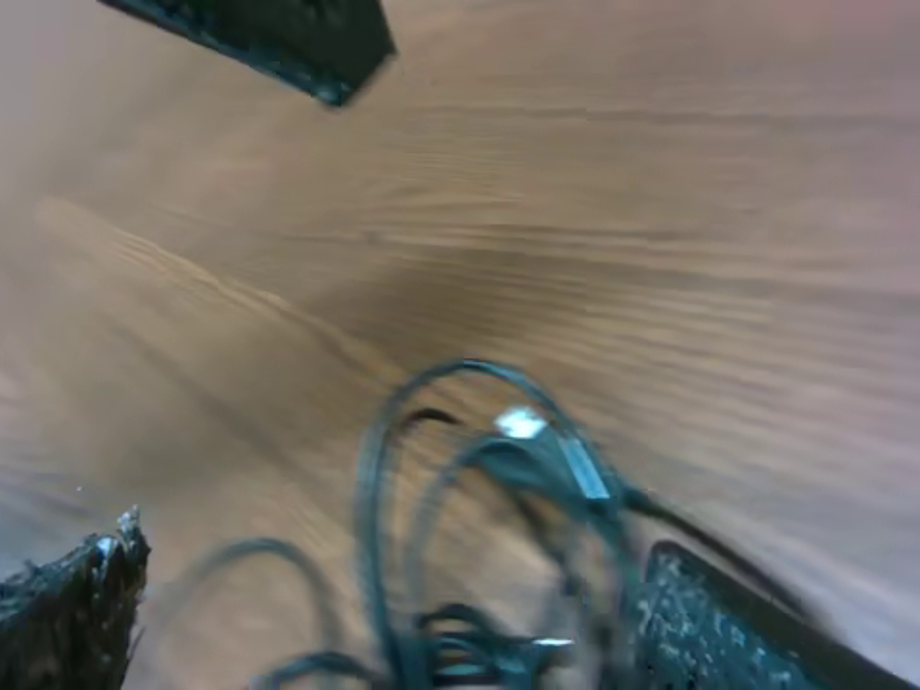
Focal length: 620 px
How far from the camera would you say the silver-tipped plug @ [547, 451] is in centimeters? Format: JSON
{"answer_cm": 24.8}
do i go right to grab the silver-tipped plug @ [547, 451]? Format: JSON
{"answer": true}
